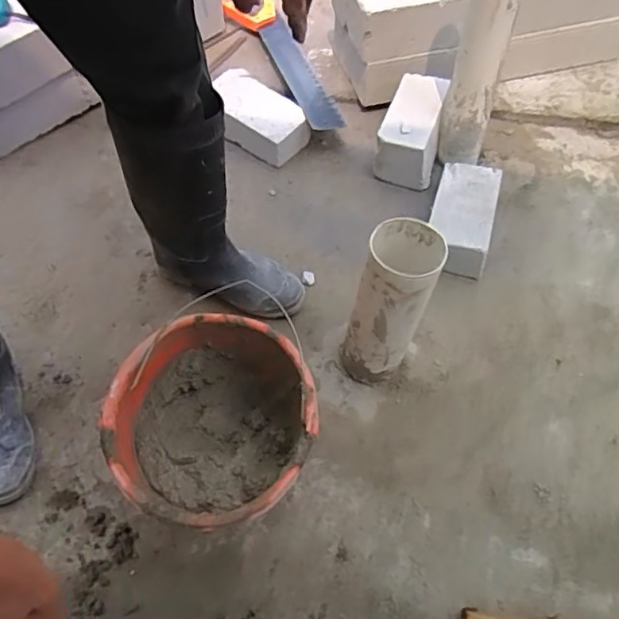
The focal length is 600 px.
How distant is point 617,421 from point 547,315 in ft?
0.625

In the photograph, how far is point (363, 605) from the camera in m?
0.730

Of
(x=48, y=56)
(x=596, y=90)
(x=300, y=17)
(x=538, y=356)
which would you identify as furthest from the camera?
(x=596, y=90)

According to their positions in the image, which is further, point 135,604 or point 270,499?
point 135,604

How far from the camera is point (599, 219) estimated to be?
108.9 cm

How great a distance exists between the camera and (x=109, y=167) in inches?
44.17

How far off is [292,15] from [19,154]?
75.9 centimetres

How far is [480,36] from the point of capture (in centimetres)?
90.2

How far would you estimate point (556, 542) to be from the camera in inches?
30.58

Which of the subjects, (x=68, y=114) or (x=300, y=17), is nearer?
(x=300, y=17)

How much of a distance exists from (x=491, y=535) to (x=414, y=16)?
0.895 meters

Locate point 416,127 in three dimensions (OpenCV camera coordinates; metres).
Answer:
(0.188, -0.320, 1.043)

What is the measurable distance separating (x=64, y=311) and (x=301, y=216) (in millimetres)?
425

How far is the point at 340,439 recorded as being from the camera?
83.7 cm

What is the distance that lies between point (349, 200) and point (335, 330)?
0.290 metres

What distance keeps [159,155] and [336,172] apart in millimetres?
466

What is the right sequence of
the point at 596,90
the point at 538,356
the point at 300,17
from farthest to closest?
the point at 596,90
the point at 538,356
the point at 300,17

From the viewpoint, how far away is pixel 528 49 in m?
1.354

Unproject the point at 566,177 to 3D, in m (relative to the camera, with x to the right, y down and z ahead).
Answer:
(0.497, -0.256, 1.154)

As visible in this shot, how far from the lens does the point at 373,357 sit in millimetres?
823

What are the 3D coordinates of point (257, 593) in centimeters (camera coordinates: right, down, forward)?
(-6.2, 33.5, 72.4)

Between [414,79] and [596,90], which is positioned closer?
[414,79]

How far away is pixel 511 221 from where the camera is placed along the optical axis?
1.073m
